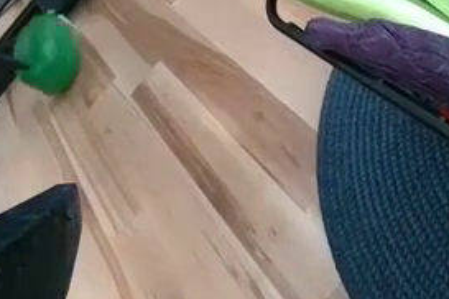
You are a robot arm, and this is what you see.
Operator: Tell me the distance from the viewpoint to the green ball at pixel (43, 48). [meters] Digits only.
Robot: 0.544
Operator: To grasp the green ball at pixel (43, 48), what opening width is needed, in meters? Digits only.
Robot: 0.070
